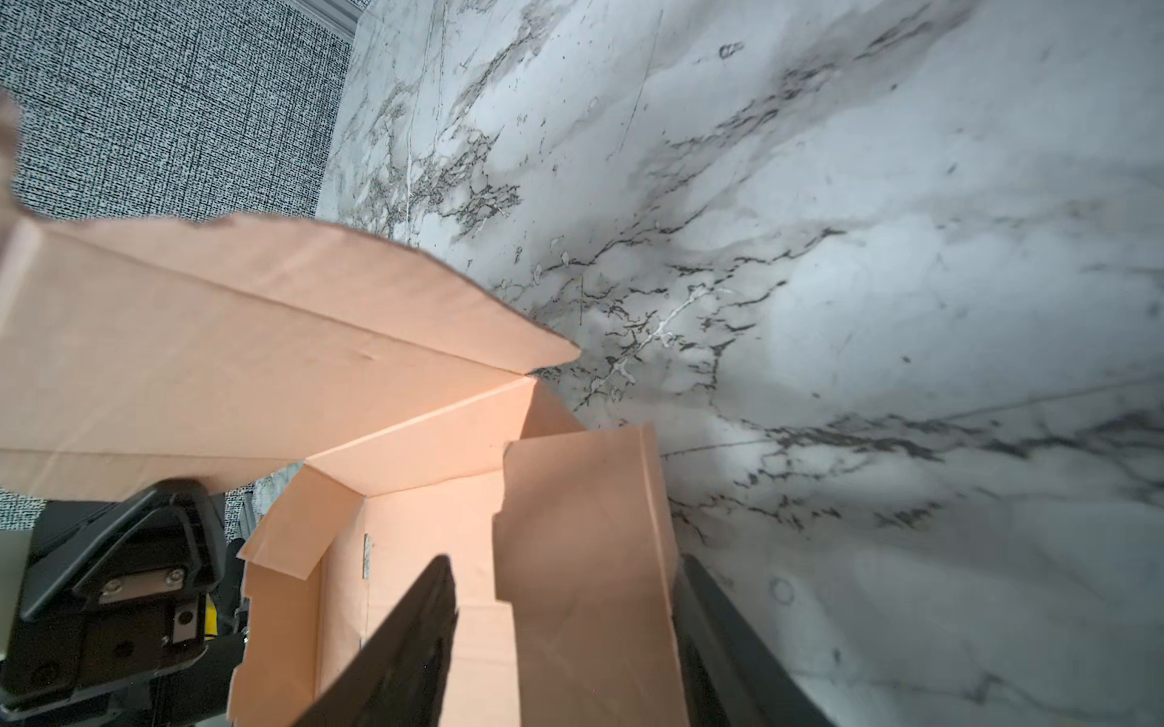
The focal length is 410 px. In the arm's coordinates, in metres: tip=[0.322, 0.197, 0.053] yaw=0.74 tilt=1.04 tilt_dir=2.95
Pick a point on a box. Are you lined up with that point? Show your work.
Box: at (236, 346)
Spot straight below the gripper: (672, 562)
Offset right in the picture: about -0.034 m
Offset up in the picture: about 0.046 m
Picture right, in the arm's axes = (cos(yaw), sin(yaw)) = (cos(0.74), sin(0.74)) = (0.738, 0.674)
Picture up, in the arm's axes = (-sin(yaw), cos(yaw)) = (-0.674, 0.738)
Move = offset right * picture right + offset up * picture up = -0.034 * (0.738, 0.674) + 0.046 * (-0.674, 0.738) = (-0.056, 0.011) m
Goal = tip + move = (0.322, 0.197) + (-0.056, 0.011) = (0.266, 0.208) m
Distance to move = sqrt((-0.056)^2 + 0.011^2) = 0.057 m
Lined up (within 0.02 m)? 0.057 >= 0.02, so no
